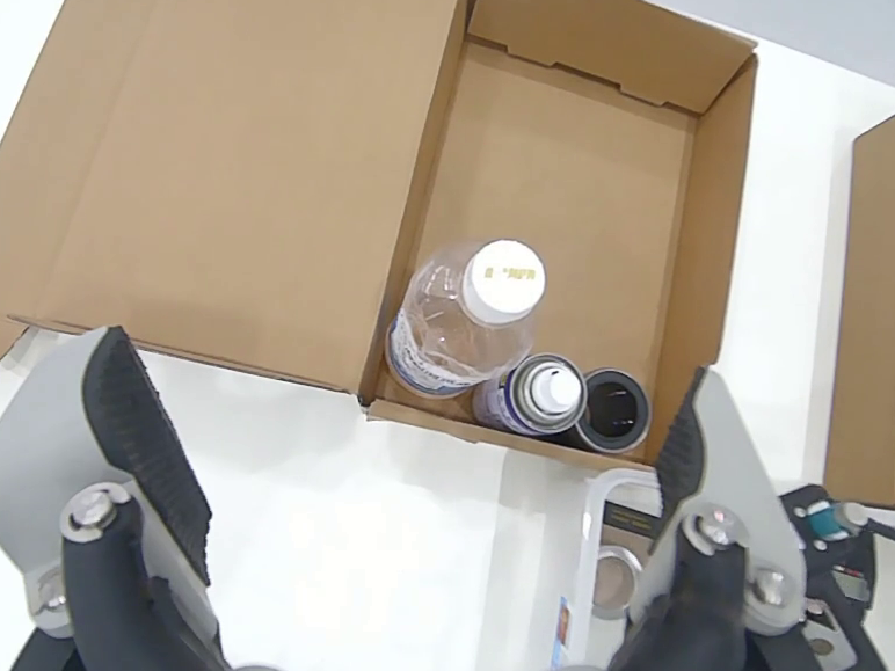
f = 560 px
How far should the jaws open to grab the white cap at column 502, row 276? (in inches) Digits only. 1.2
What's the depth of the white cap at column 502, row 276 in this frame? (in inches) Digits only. 8.3
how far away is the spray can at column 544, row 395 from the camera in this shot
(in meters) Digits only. 0.298
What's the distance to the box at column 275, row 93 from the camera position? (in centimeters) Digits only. 35.5
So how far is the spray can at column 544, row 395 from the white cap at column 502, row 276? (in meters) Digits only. 0.105
